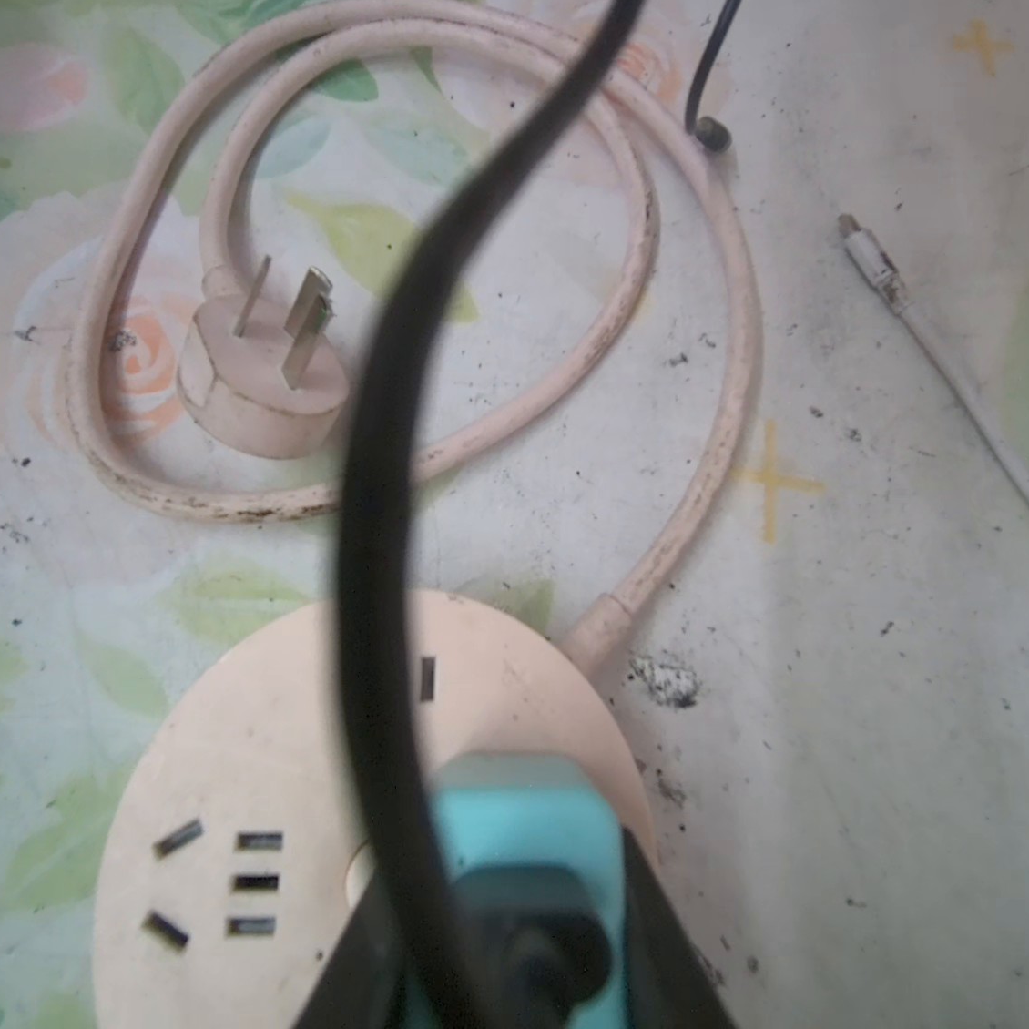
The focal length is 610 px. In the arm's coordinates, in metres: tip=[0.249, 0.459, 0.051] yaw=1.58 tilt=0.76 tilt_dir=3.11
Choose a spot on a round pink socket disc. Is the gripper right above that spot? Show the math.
Round pink socket disc: pixel (241, 739)
Going straight down, the gripper lands at: (497, 813)
Offset right in the image ≈ -0.049 m
Offset up in the image ≈ 0.016 m
Image right, in the arm's axes = (cos(yaw), sin(yaw)) = (cos(1.58), sin(1.58)) = (-0.009, 1.000)
Image up, in the arm's axes = (-sin(yaw), cos(yaw)) = (-1.000, -0.009)
Move = offset right × image right + offset up × image up = -0.049 × (-0.009, 1.000) + 0.016 × (-1.000, -0.009) = (-0.016, -0.049) m
Target = tip + move = (0.249, 0.459) + (-0.016, -0.049) = (0.233, 0.410) m
Distance to move = √((-0.016)² + (-0.049)²) = 0.052 m
Lined up (within 0.02 m)? 0.052 ≥ 0.02, so no
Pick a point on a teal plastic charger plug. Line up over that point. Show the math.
Teal plastic charger plug: pixel (526, 825)
Going straight down, the gripper lands at: (497, 813)
Offset right in the image ≈ 0.001 m
Offset up in the image ≈ 0.009 m
Image right, in the arm's axes = (cos(yaw), sin(yaw)) = (cos(1.58), sin(1.58)) = (-0.009, 1.000)
Image up, in the arm's axes = (-sin(yaw), cos(yaw)) = (-1.000, -0.009)
Move = offset right × image right + offset up × image up = 0.001 × (-0.009, 1.000) + 0.009 × (-1.000, -0.009) = (-0.009, 0.001) m
Target = tip + move = (0.249, 0.459) + (-0.009, 0.001) = (0.240, 0.460) m
Distance to move = √((-0.009)² + 0.001²) = 0.009 m
Lined up to begin with (within 0.02 m)? 0.009 < 0.02, so yes
